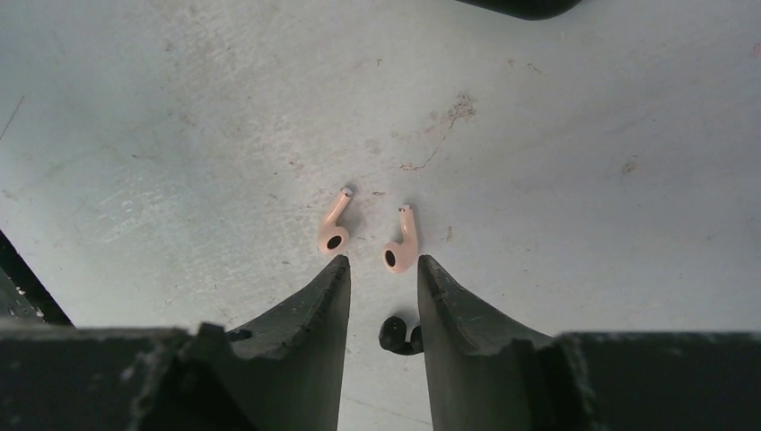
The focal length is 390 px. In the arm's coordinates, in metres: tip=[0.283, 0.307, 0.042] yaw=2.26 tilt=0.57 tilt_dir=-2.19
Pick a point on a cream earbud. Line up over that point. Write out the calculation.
Cream earbud: pixel (331, 233)
Spot straight below the gripper: (394, 229)
Offset right in the picture ≈ -0.027 m
Offset up in the picture ≈ 0.002 m
Picture right, in the arm's axes = (cos(yaw), sin(yaw)) = (cos(2.26), sin(2.26)) = (-0.636, 0.772)
Picture up, in the arm's axes = (-sin(yaw), cos(yaw)) = (-0.772, -0.636)
Move = offset right · picture right + offset up · picture up = -0.027 · (-0.636, 0.772) + 0.002 · (-0.772, -0.636) = (0.016, -0.022) m
Target = tip + move = (0.283, 0.307) + (0.016, -0.022) = (0.299, 0.285) m
Distance to move = √(0.016² + (-0.022)²) = 0.027 m
Already lined up (within 0.02 m)? 0.027 ≥ 0.02, so no
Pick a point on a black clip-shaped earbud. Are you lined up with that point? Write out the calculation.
Black clip-shaped earbud: pixel (392, 337)
Spot straight below the gripper: (394, 229)
Offset right in the picture ≈ 0.000 m
Offset up in the picture ≈ -0.054 m
Picture right, in the arm's axes = (cos(yaw), sin(yaw)) = (cos(2.26), sin(2.26)) = (-0.636, 0.772)
Picture up, in the arm's axes = (-sin(yaw), cos(yaw)) = (-0.772, -0.636)
Move = offset right · picture right + offset up · picture up = 0.000 · (-0.636, 0.772) + (-0.054) · (-0.772, -0.636) = (0.042, 0.034) m
Target = tip + move = (0.283, 0.307) + (0.042, 0.034) = (0.325, 0.341) m
Distance to move = √(0.042² + 0.034²) = 0.054 m
Lined up (within 0.02 m)? 0.054 ≥ 0.02, so no
